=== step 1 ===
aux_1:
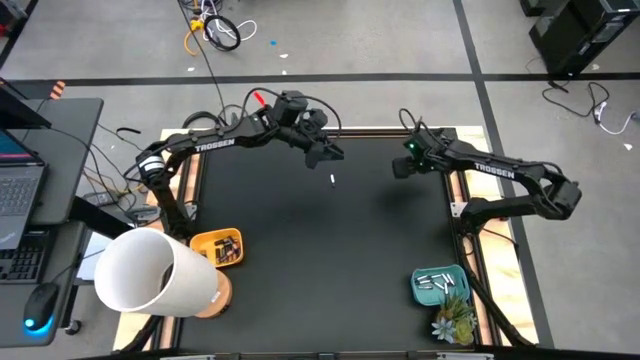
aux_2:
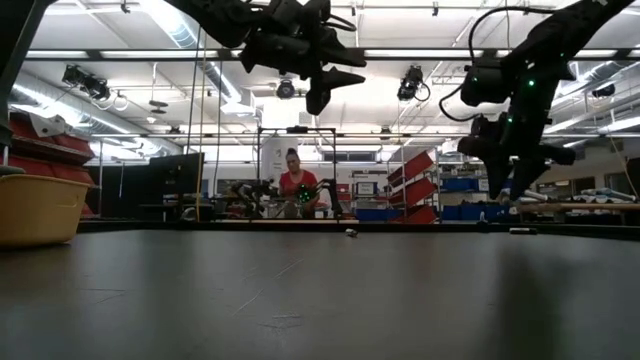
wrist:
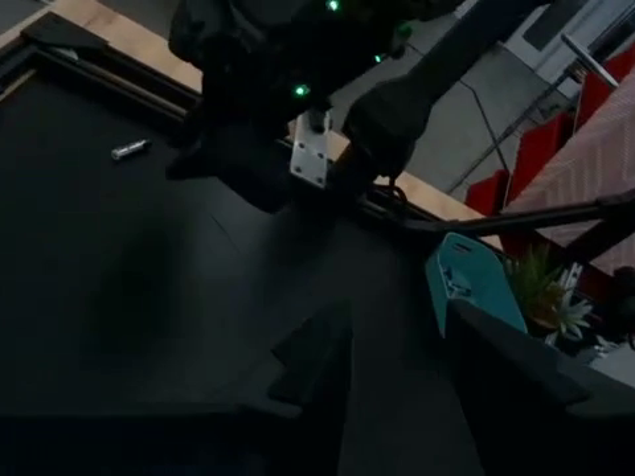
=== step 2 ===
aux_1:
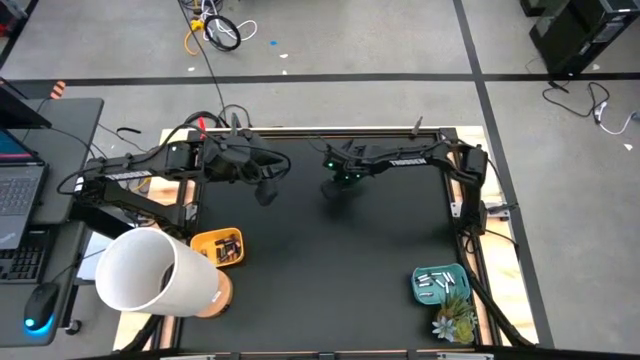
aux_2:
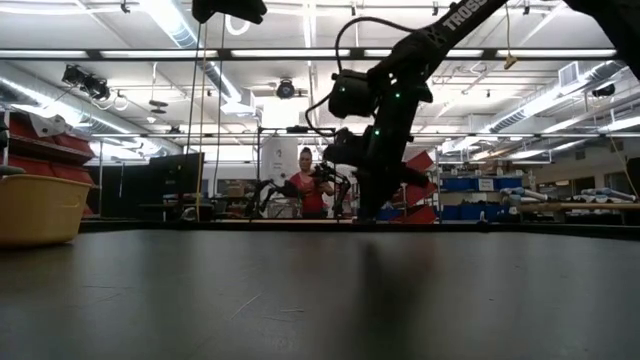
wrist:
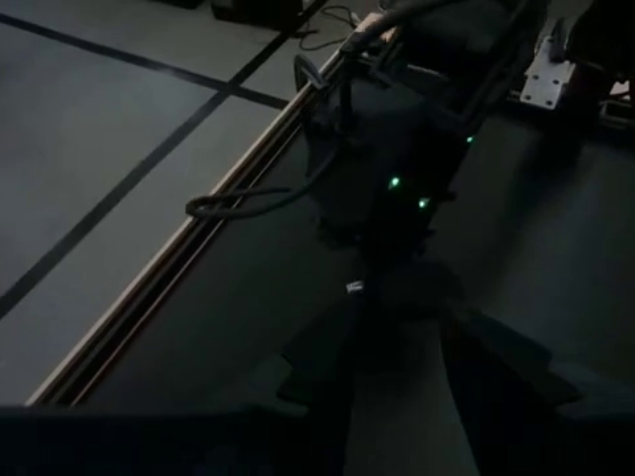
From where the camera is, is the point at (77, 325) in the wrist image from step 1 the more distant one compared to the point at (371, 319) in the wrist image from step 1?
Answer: No
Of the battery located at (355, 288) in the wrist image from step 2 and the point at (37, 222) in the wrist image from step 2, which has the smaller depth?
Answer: battery located at (355, 288) in the wrist image from step 2
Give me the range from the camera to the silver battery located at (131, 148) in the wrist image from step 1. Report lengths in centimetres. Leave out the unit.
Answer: 45.3
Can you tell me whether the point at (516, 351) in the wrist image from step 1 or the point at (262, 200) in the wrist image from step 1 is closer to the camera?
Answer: point at (516, 351) in the wrist image from step 1
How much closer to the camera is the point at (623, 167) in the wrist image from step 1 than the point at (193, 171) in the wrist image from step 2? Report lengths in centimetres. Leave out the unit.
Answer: 49.8
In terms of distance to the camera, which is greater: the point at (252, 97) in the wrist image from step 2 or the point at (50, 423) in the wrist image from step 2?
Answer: point at (252, 97) in the wrist image from step 2
